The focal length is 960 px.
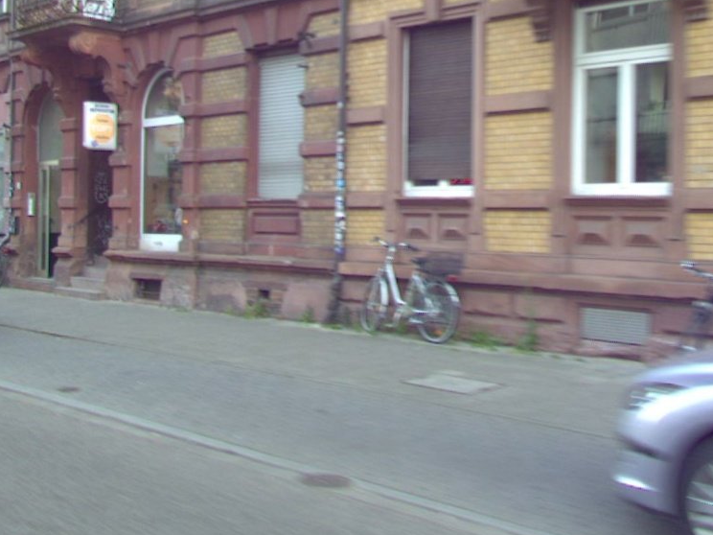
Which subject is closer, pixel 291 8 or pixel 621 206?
pixel 621 206

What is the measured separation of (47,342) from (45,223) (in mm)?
7934

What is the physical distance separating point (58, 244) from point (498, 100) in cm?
1158

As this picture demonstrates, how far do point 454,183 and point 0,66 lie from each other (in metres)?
11.8

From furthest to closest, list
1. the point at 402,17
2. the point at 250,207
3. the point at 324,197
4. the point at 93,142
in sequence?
the point at 93,142, the point at 250,207, the point at 324,197, the point at 402,17

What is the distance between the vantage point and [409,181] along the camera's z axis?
39.5ft

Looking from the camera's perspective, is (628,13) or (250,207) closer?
(628,13)

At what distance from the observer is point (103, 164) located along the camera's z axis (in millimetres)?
17767

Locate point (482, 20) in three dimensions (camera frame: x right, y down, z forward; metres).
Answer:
(1.47, -2.79, 10.87)

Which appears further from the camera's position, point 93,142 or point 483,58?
point 93,142

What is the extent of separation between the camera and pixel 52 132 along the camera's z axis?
19229mm

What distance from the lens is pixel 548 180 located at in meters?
10.4

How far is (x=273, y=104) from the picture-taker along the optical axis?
1404 centimetres

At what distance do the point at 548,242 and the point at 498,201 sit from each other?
0.78 metres

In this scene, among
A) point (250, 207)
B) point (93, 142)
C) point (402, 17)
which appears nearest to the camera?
point (402, 17)

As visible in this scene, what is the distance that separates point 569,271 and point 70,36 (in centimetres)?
1018

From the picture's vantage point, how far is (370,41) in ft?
39.9

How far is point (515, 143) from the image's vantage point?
10.6 meters

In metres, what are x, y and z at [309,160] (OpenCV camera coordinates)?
(-0.65, -1.44, 13.11)

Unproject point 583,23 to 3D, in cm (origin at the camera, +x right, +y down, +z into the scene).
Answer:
(248, -259, 1018)

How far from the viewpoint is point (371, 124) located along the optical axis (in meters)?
12.2

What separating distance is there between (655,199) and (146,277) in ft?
29.3

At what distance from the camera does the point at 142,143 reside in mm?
16240
